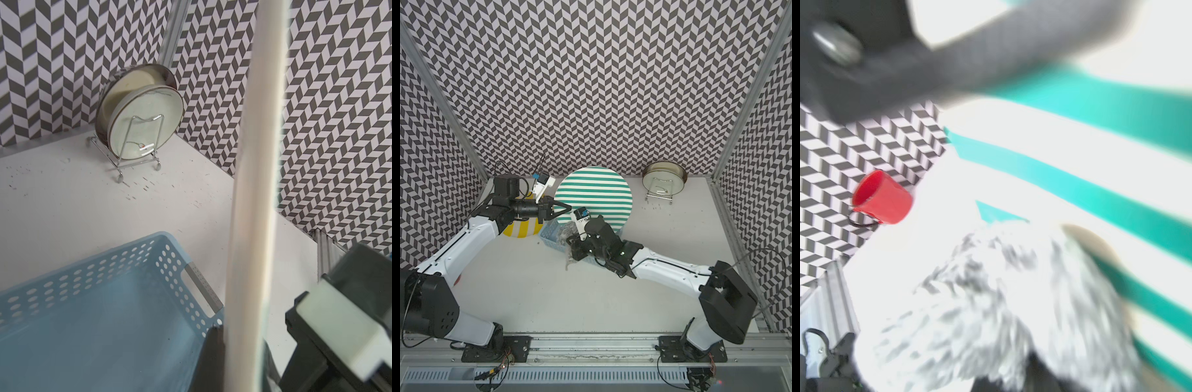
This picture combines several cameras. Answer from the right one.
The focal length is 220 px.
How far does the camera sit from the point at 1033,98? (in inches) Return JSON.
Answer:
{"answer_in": 2.0}
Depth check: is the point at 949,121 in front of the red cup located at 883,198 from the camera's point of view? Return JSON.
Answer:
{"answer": true}
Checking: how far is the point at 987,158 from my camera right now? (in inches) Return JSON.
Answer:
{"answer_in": 2.6}
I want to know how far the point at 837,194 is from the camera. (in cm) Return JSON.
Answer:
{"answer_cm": 48.0}
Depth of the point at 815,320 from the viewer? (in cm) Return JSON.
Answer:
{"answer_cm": 43.9}
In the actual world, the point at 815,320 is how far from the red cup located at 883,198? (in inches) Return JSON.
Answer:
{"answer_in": 10.7}
